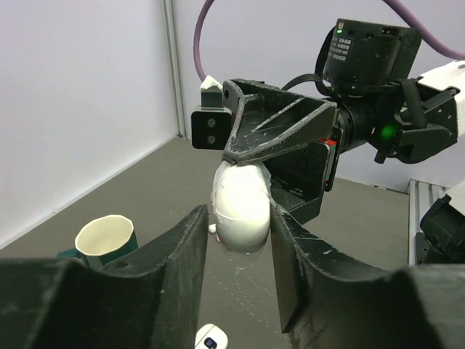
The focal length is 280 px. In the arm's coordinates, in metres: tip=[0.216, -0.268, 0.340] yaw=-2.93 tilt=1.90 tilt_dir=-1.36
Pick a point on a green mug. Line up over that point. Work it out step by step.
Green mug: pixel (107, 238)
Spot straight below the gripper: (238, 211)
Gap right in the image ≈ -0.222 m
Gap up in the image ≈ 0.219 m (measured in the arm's xy plane; from this camera angle, the point appears below the landing spot)
Image right, in the arm's axes = (cos(yaw), sin(yaw)) = (cos(-2.93), sin(-2.93)) = (-0.978, -0.210)
Image up, in the arm's axes = (-sin(yaw), cos(yaw)) = (0.210, -0.978)
Move = gap right × image right + gap up × image up = -0.222 × (-0.978, -0.210) + 0.219 × (0.210, -0.978) = (0.263, -0.168) m
Goal = tip + move = (0.216, -0.268) + (0.263, -0.168) = (0.479, -0.436) m
Distance to move = √(0.263² + (-0.168)²) = 0.312 m
Lined up to begin with (within 0.02 m)? 0.312 ≥ 0.02, so no
